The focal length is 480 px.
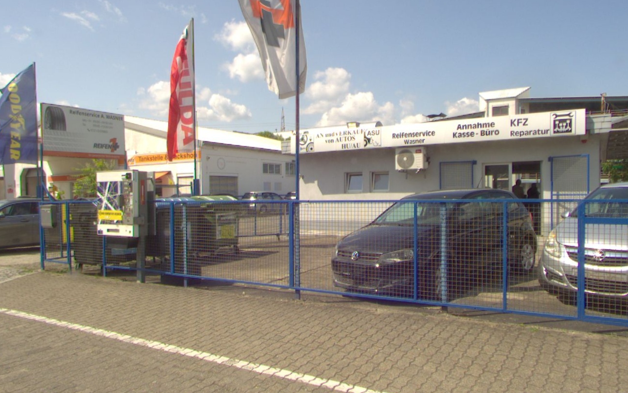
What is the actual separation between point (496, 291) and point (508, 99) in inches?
2892

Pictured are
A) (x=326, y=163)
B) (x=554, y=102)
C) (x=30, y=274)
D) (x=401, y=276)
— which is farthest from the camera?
(x=554, y=102)

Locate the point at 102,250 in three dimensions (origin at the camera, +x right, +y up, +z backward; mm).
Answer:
(-3866, -946, -8736)

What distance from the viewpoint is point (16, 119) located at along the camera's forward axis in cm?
1699

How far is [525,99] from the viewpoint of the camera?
237 feet

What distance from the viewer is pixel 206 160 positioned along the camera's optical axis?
3034 centimetres

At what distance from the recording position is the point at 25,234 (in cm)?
1274

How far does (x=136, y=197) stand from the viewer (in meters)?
7.57

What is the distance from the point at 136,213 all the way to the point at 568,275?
6119 mm

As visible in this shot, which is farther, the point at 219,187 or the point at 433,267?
the point at 219,187

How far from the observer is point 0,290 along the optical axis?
293 inches

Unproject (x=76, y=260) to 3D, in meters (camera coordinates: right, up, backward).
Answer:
(-4.60, -1.19, -9.22)

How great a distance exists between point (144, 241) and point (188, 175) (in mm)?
23331

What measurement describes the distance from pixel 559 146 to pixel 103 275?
38.4 feet

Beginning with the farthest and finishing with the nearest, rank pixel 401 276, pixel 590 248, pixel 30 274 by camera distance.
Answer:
1. pixel 30 274
2. pixel 401 276
3. pixel 590 248

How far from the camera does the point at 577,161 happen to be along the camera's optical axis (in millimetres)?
12786

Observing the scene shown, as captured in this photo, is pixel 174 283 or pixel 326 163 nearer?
pixel 174 283

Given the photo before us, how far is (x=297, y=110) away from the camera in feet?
20.5

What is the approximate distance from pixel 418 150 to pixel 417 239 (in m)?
9.47

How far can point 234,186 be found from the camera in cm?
3275

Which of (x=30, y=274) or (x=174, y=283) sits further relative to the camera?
(x=30, y=274)

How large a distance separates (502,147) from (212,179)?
20902 millimetres

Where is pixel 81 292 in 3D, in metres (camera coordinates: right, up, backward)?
(-3.43, -1.36, -7.04)
